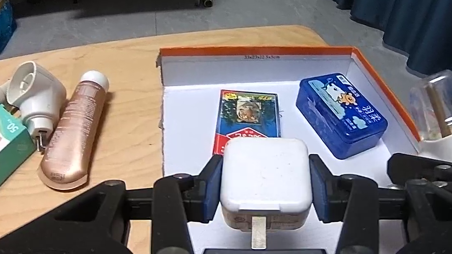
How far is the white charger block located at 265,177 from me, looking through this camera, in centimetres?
Approx. 12.9cm

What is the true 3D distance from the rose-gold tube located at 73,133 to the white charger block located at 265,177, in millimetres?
Approx. 204mm

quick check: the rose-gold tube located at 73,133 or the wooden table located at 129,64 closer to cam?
The rose-gold tube

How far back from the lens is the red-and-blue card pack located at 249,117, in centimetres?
Approx. 28.9cm

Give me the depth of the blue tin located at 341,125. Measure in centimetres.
Approx. 27.9cm

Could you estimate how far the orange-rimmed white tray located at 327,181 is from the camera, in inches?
Approx. 4.5in

